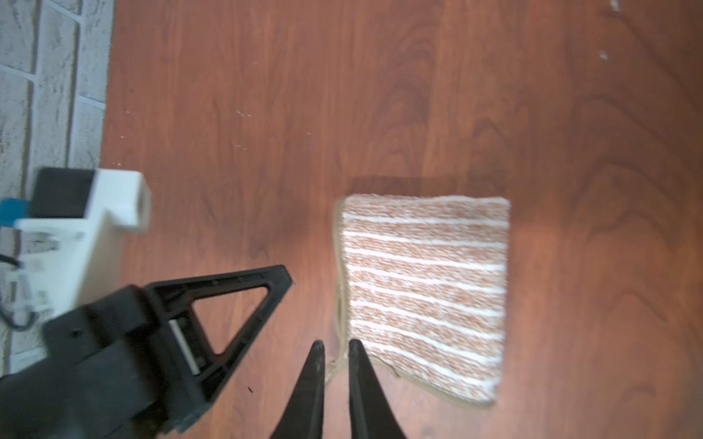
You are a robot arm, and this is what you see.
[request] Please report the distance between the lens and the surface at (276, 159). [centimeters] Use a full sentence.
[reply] The surface at (276, 159) appears at a camera distance of 26.6 cm.
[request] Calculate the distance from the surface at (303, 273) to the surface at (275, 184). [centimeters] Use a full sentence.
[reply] Measured in 3D, the distance from the surface at (303, 273) to the surface at (275, 184) is 9.3 cm.
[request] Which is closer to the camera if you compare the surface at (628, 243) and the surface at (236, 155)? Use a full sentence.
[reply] Weighing the surface at (628, 243) against the surface at (236, 155) for camera distance, the nearer is the surface at (628, 243).
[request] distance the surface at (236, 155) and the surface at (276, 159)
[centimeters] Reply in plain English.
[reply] Straight-line distance, the surface at (236, 155) to the surface at (276, 159): 6.0 cm.
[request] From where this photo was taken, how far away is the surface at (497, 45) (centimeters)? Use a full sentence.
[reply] The surface at (497, 45) has a depth from the camera of 18.5 cm.
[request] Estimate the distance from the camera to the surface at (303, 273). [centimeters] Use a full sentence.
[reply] In this image, the depth of the surface at (303, 273) is roughly 24.4 cm.
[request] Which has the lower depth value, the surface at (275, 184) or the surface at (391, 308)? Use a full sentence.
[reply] In this photo, of the surface at (275, 184) and the surface at (391, 308), the one closer to the camera is the surface at (391, 308).
